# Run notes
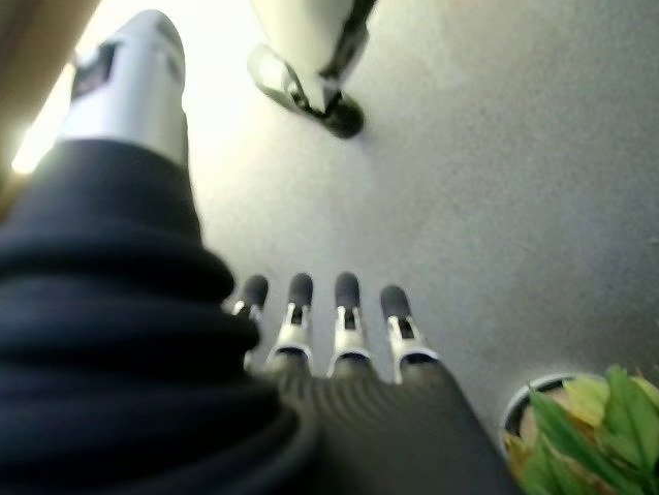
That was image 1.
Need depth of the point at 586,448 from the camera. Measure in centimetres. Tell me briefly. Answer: 34.7 centimetres, roughly.
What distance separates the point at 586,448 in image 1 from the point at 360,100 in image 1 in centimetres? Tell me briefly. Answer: approx 44.9 centimetres
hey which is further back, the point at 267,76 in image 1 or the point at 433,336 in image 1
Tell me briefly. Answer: That's the point at 433,336 in image 1.
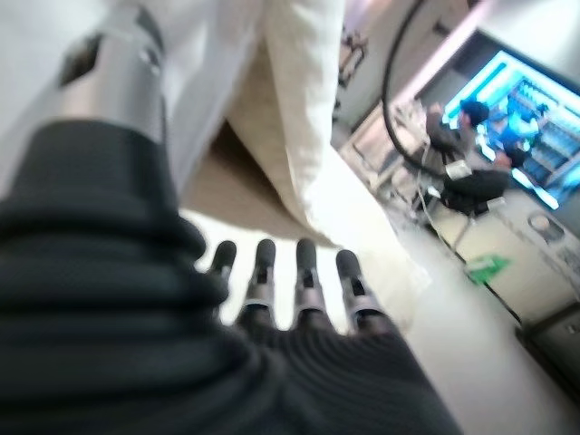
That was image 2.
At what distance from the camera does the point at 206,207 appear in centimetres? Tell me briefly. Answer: It's 33.3 centimetres away.
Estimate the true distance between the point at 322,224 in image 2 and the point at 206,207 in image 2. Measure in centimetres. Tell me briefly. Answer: Roughly 24.5 centimetres.
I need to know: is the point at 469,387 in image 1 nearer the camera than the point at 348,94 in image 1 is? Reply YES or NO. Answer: NO
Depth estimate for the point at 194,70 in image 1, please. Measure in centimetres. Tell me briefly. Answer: Depth: 41.4 centimetres.
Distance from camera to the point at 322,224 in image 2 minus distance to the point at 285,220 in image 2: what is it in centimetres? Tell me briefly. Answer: It's 6.6 centimetres farther away.
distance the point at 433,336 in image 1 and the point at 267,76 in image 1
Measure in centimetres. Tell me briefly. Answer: Best guess: 45.3 centimetres.
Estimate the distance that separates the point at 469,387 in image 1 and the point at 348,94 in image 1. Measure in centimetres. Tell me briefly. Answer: That's roughly 48.3 centimetres.
